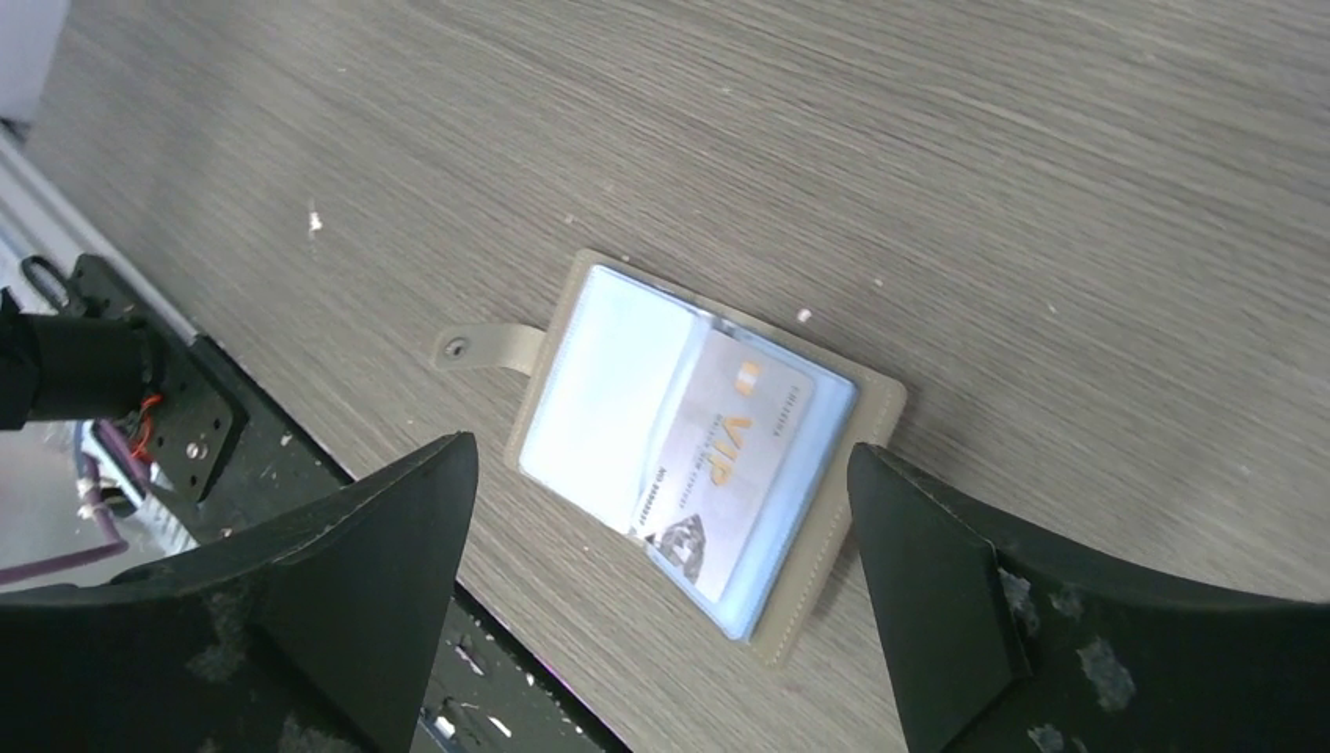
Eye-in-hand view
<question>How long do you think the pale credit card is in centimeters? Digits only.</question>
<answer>8</answer>
